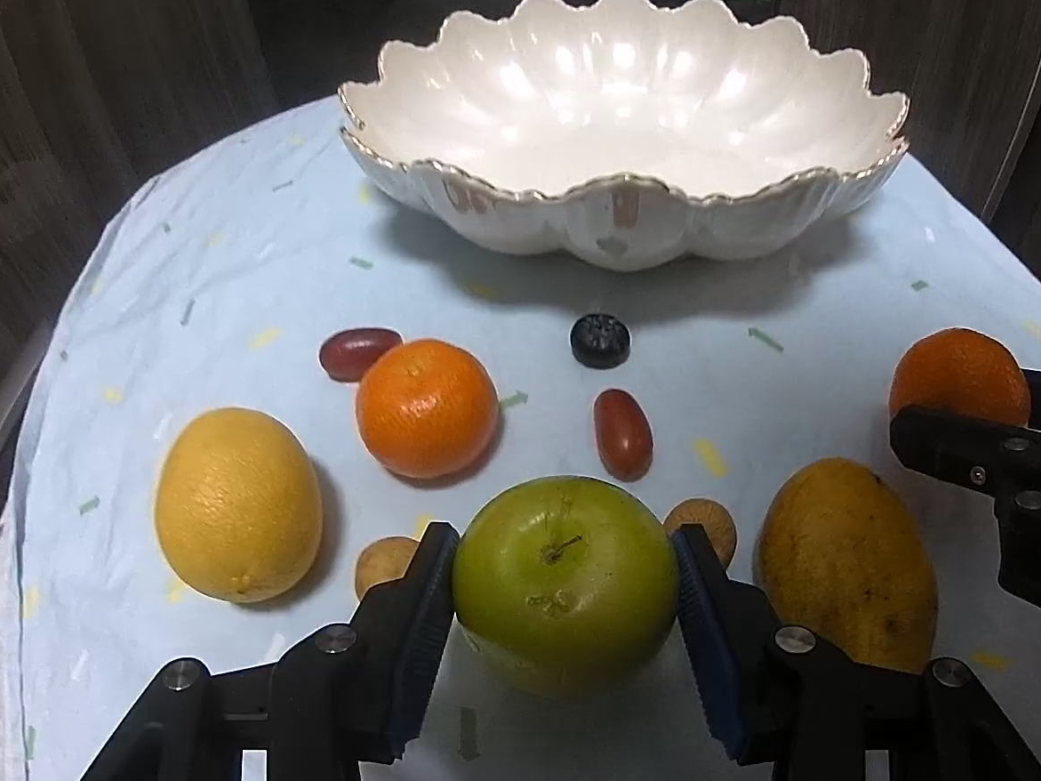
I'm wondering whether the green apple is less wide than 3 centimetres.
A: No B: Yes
A

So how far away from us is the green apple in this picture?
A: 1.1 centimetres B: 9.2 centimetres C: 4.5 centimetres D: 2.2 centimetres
B

